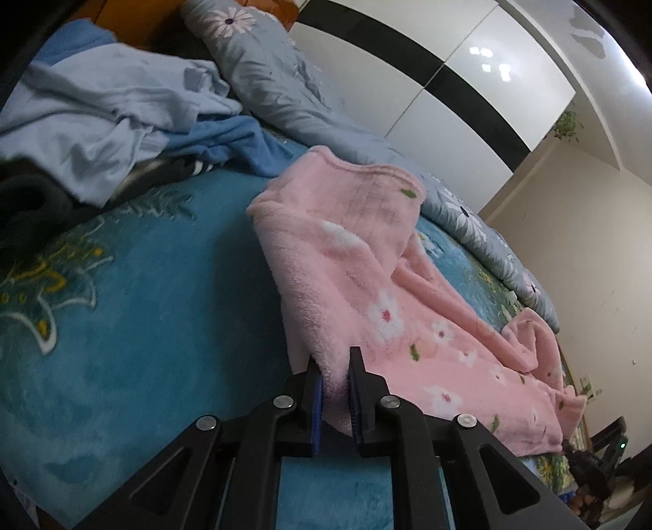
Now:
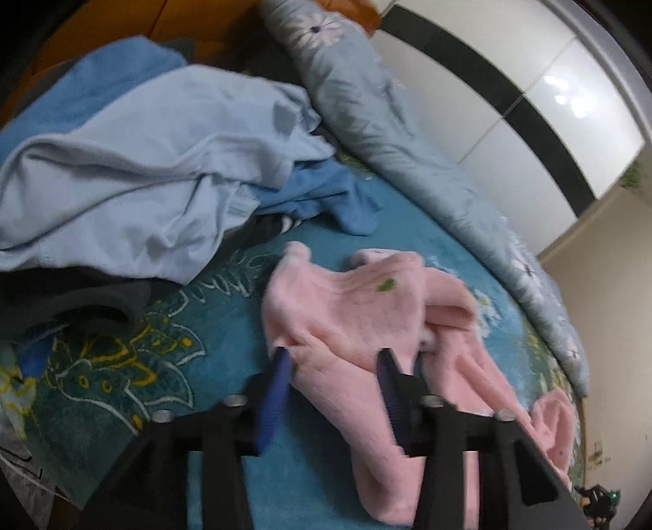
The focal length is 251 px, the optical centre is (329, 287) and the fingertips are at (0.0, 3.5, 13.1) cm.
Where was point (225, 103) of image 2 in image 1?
[143, 67]
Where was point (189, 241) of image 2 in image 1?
[107, 165]
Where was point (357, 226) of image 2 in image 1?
[269, 169]
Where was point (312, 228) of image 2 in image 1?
[225, 172]
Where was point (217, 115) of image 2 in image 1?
[137, 75]
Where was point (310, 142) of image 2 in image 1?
[218, 99]
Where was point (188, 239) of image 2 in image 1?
[106, 161]
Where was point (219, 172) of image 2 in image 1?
[136, 114]
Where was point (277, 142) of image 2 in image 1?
[184, 92]
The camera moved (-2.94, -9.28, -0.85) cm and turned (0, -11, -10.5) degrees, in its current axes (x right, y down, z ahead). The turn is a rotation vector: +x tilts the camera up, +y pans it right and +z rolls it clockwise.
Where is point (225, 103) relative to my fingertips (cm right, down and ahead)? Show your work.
In image 1: (143, 67)
Lens distortion: too large to triangulate
Estimated depth ≈ 15.4 cm
Right of the camera ≈ -8.7 cm
Down from the camera ≈ -15.4 cm
Offset = (right, down, depth) − fingertips = (-8.7, -15.4, 15.4) − (0.0, 3.5, 13.1) = (-8.7, -18.9, 2.3) cm
Would the fingertips close on that exact spot? no
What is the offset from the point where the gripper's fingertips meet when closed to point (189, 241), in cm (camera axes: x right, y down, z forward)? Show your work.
In image 1: (107, 165)
Lens distortion: too large to triangulate
Estimated depth ≈ 15.6 cm
Right of the camera ≈ -10.0 cm
Down from the camera ≈ -3.3 cm
Offset = (right, down, depth) − fingertips = (-10.0, -3.3, 15.6) − (0.0, 3.5, 13.1) = (-10.0, -6.8, 2.5) cm
Would the fingertips close on that exact spot? no
